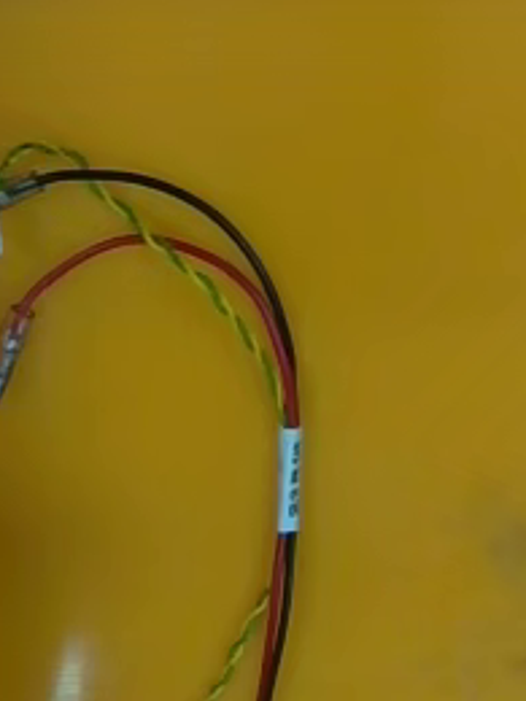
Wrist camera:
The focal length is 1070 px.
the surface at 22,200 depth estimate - 21.1 cm
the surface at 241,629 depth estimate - 24.0 cm
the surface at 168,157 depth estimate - 20.5 cm
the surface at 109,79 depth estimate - 20.1 cm
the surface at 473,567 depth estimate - 22.8 cm
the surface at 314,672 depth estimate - 24.2 cm
